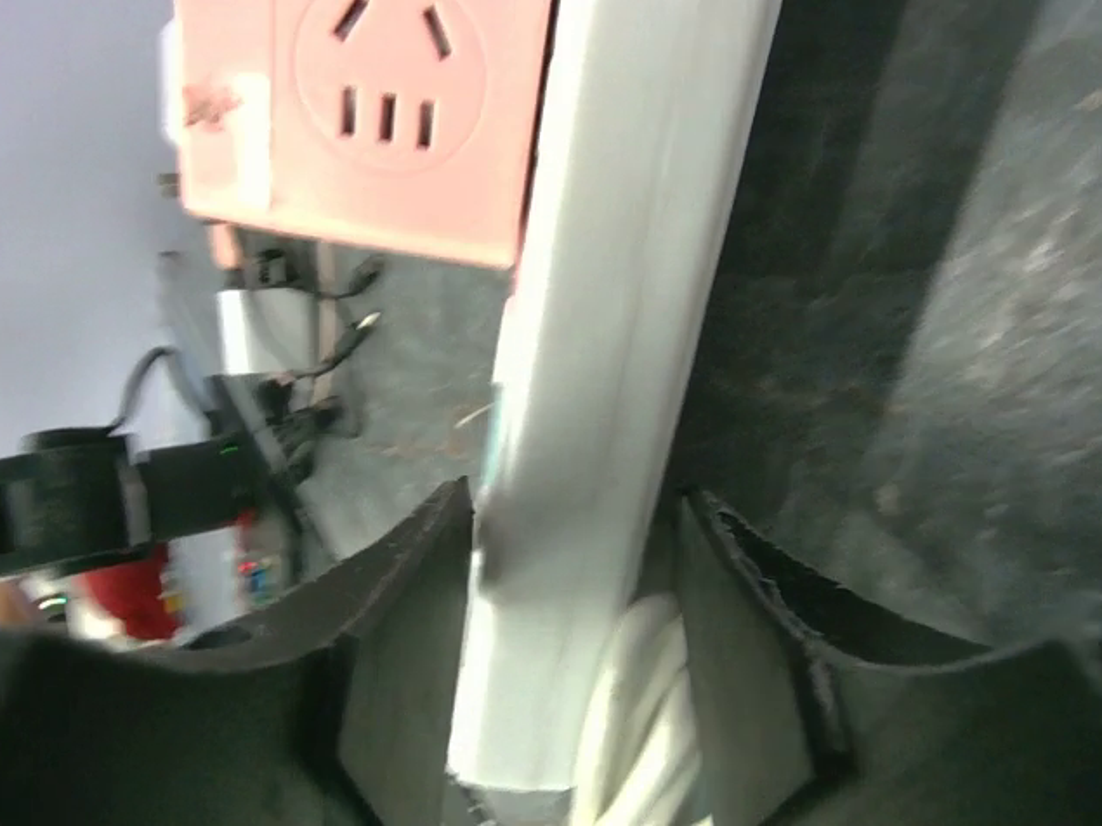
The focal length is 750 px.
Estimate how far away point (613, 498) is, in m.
0.131
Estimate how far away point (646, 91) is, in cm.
11.0
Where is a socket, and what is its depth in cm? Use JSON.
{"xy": [356, 106], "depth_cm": 10.8}
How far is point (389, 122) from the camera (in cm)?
11.0
